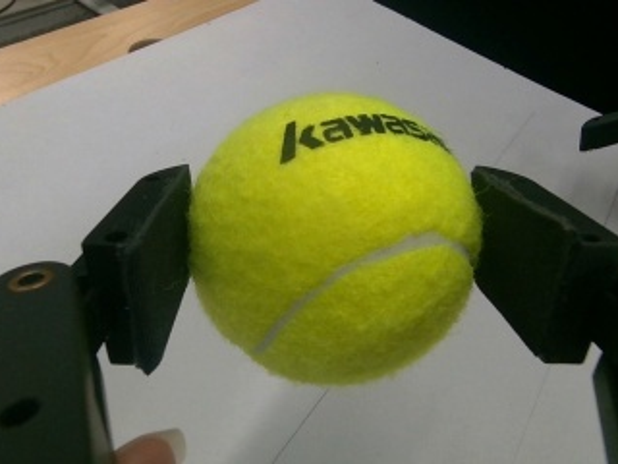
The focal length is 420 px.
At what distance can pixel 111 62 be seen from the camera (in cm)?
34.7

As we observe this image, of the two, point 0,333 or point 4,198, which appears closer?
point 0,333

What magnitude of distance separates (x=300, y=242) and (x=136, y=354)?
3.8 centimetres

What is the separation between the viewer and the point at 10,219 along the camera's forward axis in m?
0.240

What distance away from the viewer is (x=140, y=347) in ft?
0.248

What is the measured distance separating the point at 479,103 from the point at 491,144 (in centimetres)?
6.1

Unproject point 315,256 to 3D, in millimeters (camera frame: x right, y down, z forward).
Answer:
(1, 4, 65)

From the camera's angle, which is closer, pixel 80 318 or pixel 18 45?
pixel 80 318

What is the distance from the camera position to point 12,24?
148.3 centimetres

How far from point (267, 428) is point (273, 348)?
14.2 cm

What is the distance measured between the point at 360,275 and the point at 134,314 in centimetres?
4.0

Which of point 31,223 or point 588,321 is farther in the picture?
point 31,223

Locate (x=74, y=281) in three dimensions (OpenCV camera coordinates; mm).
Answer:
(-40, 8, 71)

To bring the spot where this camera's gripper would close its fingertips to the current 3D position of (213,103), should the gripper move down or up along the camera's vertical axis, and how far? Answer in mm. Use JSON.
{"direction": "up", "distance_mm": 98}

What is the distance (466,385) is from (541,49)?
0.515 m

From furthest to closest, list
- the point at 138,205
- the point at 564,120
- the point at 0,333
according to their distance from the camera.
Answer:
the point at 564,120 → the point at 138,205 → the point at 0,333

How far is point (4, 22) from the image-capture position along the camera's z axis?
148.6 cm

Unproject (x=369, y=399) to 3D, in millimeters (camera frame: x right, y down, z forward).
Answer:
(31, 85, 214)

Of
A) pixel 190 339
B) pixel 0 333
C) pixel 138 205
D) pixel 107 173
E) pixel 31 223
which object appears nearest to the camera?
pixel 0 333

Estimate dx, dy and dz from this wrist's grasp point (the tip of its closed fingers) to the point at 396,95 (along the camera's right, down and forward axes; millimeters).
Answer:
(78, -122, 281)

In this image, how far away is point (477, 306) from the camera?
10.31 inches

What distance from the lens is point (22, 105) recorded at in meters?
0.301

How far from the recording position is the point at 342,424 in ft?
0.668

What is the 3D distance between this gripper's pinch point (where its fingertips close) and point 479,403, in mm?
174

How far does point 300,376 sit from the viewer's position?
0.079 meters

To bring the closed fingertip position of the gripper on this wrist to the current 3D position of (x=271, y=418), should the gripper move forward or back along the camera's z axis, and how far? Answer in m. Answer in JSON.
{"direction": "forward", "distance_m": 0.091}

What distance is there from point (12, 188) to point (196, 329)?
5.91 inches
